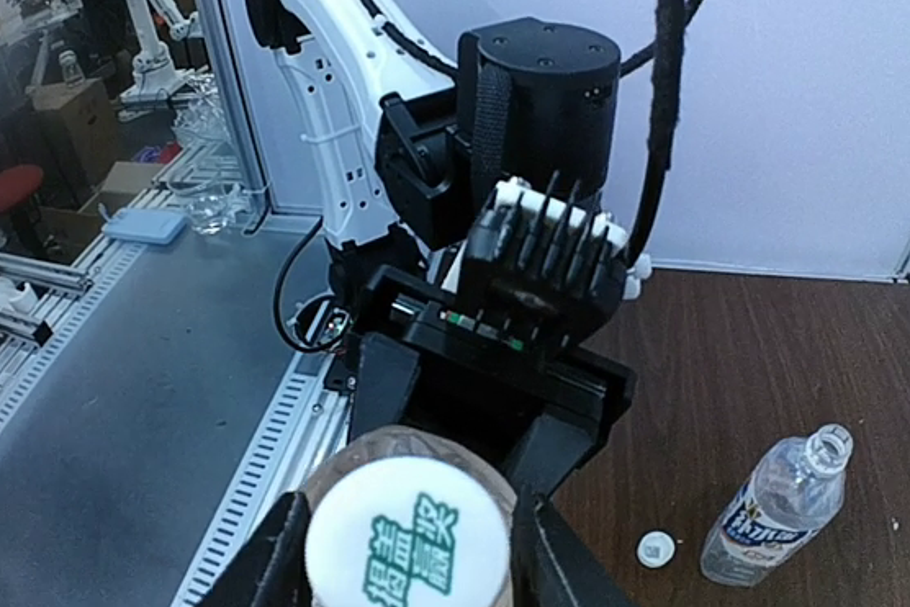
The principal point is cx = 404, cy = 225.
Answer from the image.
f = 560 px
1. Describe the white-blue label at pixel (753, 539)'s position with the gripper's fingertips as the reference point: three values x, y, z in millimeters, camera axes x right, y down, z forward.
(237, 160, 193)
